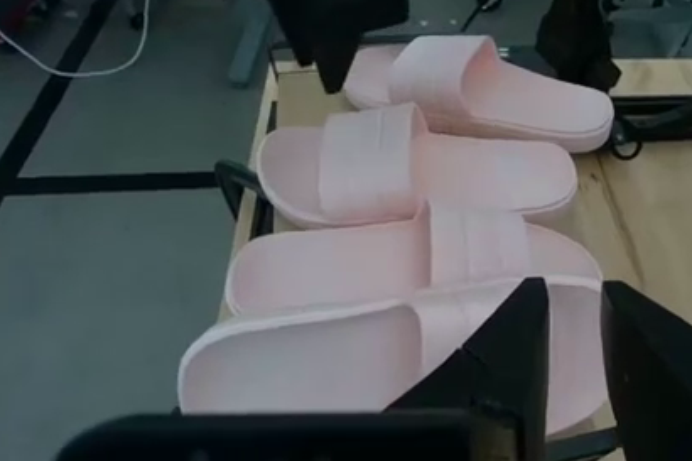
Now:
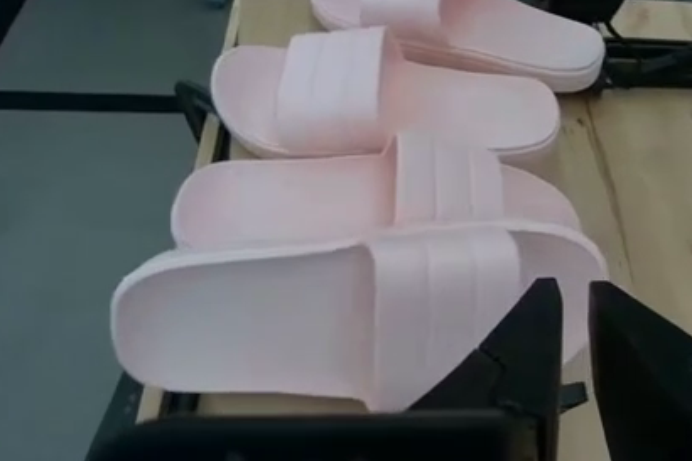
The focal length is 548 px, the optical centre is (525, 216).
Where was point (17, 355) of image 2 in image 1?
[49, 434]
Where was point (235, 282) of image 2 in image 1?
[288, 345]
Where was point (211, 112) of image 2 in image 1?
[250, 187]
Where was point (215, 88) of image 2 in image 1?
[260, 168]
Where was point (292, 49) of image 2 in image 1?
[328, 129]
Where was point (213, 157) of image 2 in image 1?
[252, 229]
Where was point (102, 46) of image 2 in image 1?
[133, 129]
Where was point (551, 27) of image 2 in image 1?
[563, 94]
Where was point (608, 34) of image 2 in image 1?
[615, 94]
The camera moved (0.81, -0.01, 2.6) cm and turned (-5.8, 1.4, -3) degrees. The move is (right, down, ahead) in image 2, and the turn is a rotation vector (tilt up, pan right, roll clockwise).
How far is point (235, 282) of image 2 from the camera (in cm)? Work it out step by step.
Same point in image 1: (288, 345)
Lens distortion: small
Corrected for the turn = (288, 345) rotated by (5.8, -1.4, 3) degrees = (271, 276)
Shift in x = 271 - 235 = 36 px
Pixels from centre = 271 - 525 = -254 px
Depth = (focal length * move right - pixels from centre * move ahead) / shift = (548 * 0.81 - (-254) * 2.6) / 36 = (443.88 - (-660.4)) / 36 = 1104.28 / 36 = 30.7 cm
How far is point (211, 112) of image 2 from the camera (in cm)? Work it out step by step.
Same point in image 1: (250, 187)
Lens distortion: small
Corrected for the turn = (250, 187) rotated by (5.8, -1.4, 3) degrees = (233, 115)
Shift in x = 233 - 211 = 22 px
Pixels from centre = 233 - 525 = -292 px
Depth = (focal length * move right - pixels from centre * move ahead) / shift = (548 * 0.81 - (-292) * 2.6) / 22 = (443.88 - (-759.2)) / 22 = 1203.08 / 22 = 54.7 cm
